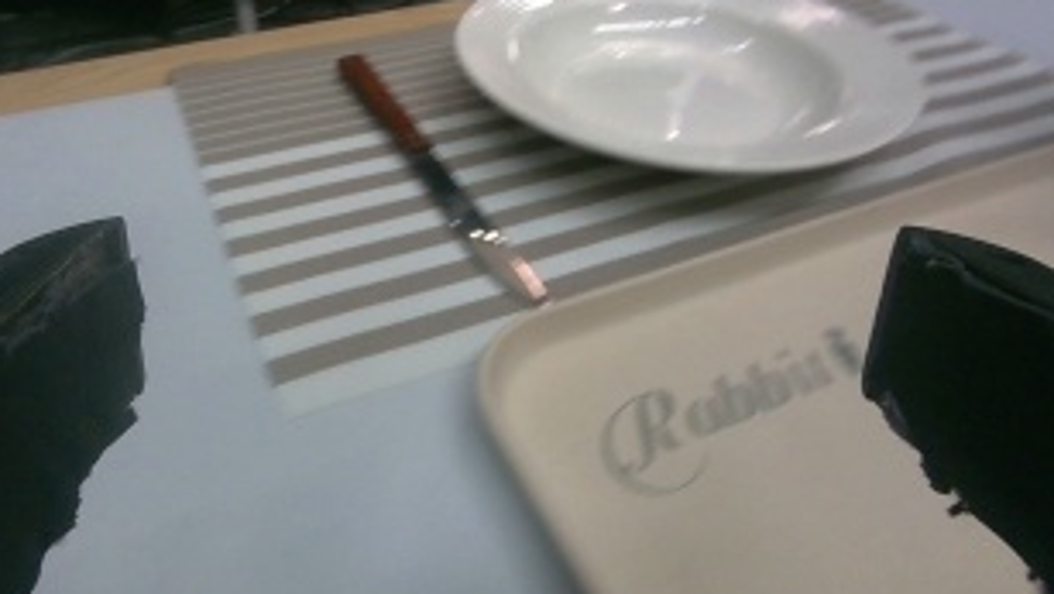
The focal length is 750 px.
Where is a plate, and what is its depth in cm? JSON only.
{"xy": [698, 70], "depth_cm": 39.5}
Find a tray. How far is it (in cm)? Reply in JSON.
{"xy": [739, 506], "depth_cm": 20.3}
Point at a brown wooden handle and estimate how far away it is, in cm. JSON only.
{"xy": [358, 77], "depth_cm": 38.6}
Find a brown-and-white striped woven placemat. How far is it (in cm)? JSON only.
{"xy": [375, 303], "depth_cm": 26.8}
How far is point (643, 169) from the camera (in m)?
0.333
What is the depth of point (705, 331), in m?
0.254
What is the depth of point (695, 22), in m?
0.415
